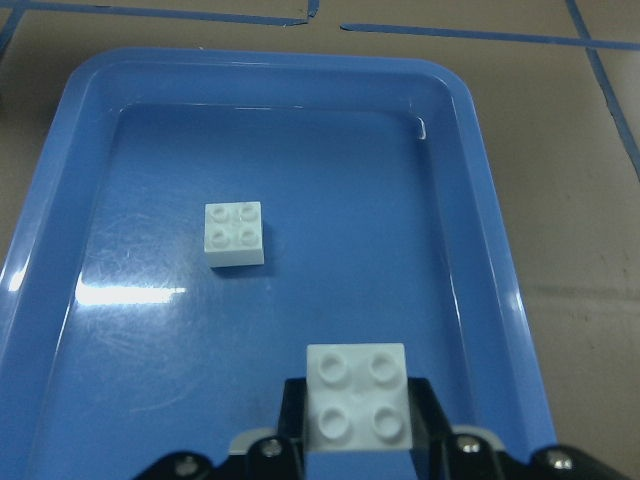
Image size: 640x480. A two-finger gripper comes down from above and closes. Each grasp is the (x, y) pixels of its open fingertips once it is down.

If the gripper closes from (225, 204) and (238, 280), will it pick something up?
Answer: Yes

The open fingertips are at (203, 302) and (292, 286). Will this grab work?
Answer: No

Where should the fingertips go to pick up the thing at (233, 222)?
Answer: [[188, 242], [281, 237]]

